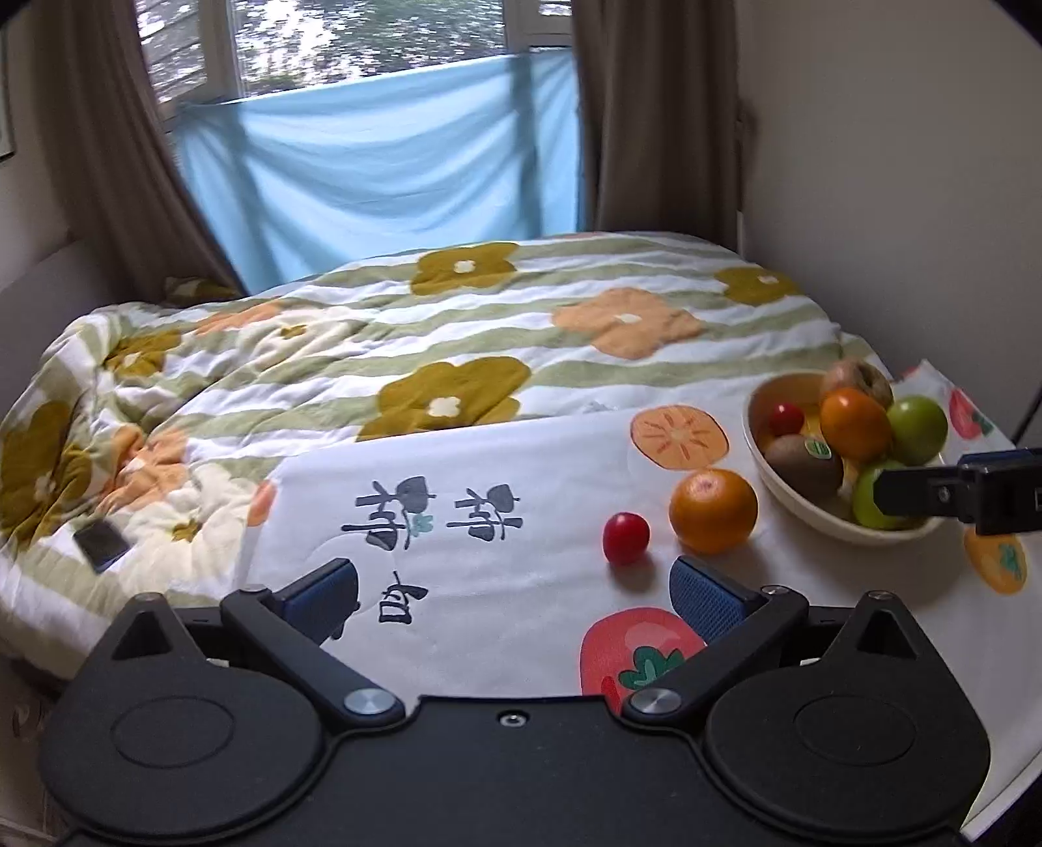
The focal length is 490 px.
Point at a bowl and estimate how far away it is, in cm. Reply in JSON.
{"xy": [798, 386], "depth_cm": 38.8}
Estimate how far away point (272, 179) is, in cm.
124.5
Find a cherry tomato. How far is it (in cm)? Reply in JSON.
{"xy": [627, 533], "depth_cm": 29.3}
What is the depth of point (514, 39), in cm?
110.5
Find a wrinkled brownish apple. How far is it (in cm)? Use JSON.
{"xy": [859, 374], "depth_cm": 32.6}
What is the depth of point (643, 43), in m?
0.980
